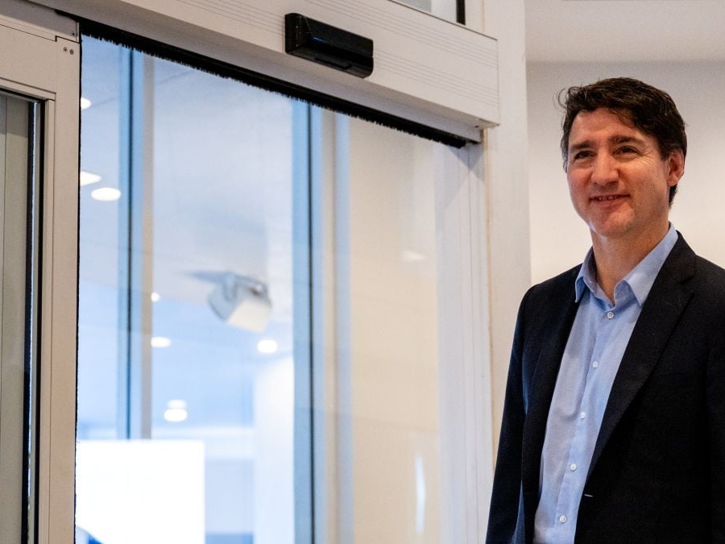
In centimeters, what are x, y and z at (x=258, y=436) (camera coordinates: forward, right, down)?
(310, -28, 44)

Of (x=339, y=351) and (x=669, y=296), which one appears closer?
(x=669, y=296)

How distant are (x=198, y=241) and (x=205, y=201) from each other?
4.5 inches

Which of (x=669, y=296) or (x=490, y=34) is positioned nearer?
(x=669, y=296)

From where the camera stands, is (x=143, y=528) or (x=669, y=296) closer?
(x=669, y=296)

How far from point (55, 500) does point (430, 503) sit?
1.22 meters

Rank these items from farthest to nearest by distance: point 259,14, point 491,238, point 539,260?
point 539,260 → point 491,238 → point 259,14

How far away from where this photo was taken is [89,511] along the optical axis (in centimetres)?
239

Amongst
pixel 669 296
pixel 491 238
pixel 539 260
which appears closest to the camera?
pixel 669 296

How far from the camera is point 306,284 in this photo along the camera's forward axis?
3.14m

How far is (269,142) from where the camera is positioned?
10.1 feet

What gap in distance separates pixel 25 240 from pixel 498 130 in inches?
52.7

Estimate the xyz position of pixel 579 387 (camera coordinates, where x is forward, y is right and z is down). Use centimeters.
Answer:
(184, 35, 18)

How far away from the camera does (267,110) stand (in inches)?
114

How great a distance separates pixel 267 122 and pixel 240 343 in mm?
677

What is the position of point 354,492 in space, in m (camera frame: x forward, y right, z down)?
(2.93, -0.02, 0.56)

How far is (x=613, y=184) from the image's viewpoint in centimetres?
185

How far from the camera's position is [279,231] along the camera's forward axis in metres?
3.25

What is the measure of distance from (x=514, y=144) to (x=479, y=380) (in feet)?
1.98

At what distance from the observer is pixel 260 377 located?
316cm

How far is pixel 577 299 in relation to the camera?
1943mm

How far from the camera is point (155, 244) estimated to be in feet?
10.5

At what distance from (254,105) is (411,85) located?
48 centimetres
